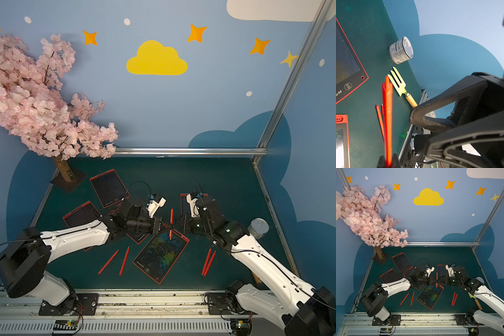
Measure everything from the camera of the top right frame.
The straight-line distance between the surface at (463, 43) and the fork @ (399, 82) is 12.4 in.
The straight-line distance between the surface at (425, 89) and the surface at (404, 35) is 11.0 in.
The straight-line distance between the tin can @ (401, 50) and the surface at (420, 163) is 14.8 in.
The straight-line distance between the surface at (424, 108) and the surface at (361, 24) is 12.1 in.
